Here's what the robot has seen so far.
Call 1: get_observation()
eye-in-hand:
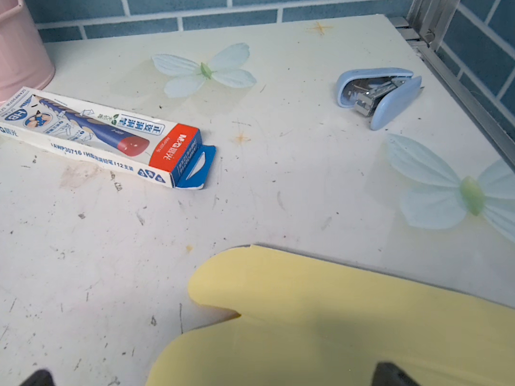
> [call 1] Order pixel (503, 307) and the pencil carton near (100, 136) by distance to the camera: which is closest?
pixel (503, 307)
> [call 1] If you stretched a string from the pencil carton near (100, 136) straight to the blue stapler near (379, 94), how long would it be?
22.0cm
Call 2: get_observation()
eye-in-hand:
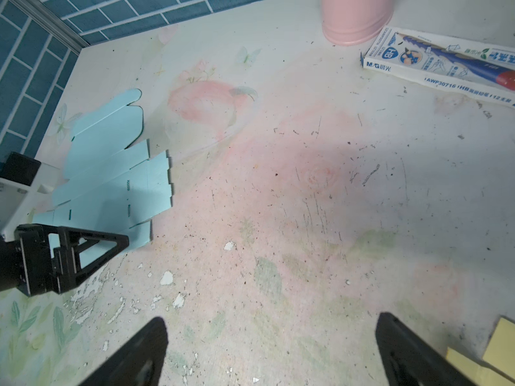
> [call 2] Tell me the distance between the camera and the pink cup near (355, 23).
27.4cm
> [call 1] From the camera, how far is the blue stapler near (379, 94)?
27.2cm
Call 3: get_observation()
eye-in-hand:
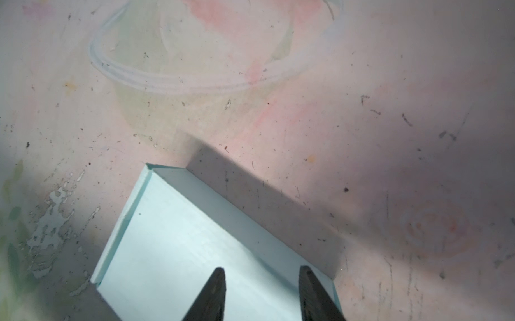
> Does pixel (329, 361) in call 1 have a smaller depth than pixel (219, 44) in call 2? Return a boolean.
true
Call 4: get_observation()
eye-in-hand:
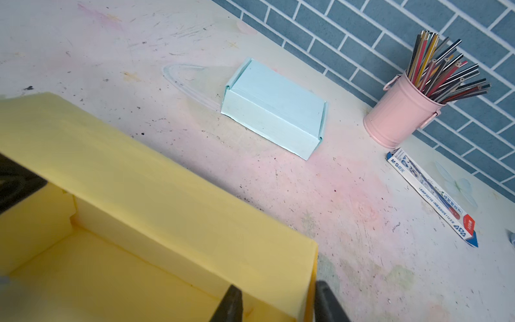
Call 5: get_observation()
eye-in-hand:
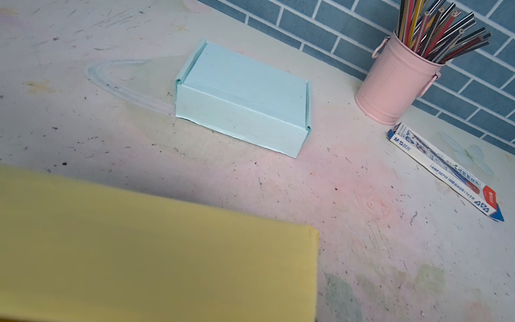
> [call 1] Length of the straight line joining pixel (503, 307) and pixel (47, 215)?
27.4cm
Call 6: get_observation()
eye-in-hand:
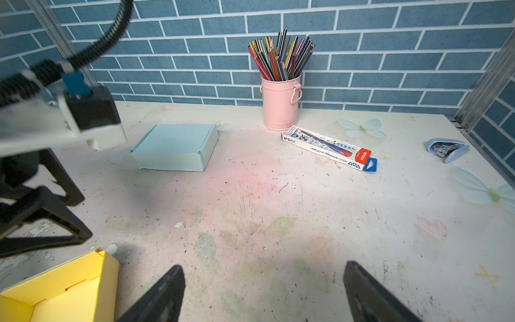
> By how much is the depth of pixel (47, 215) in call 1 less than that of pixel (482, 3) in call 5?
18.5cm
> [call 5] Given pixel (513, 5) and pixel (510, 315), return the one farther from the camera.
pixel (513, 5)
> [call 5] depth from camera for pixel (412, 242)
27.9cm
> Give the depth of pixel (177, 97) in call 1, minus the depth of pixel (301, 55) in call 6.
-10.8cm
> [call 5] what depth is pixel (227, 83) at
29.8cm
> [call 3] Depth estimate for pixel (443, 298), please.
11.7cm
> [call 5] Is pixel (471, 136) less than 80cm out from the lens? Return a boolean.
true
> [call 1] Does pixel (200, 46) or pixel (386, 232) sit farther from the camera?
pixel (200, 46)
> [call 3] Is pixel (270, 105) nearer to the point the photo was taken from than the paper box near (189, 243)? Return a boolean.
false
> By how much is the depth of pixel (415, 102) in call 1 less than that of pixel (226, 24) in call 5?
17.8cm
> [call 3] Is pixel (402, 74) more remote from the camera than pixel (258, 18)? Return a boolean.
false
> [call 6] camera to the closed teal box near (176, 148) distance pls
37.6cm
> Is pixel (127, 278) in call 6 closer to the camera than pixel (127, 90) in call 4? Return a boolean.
true
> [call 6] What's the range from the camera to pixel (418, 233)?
26.5cm
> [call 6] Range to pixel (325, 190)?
32.8cm
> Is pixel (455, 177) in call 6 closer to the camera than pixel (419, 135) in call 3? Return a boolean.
false
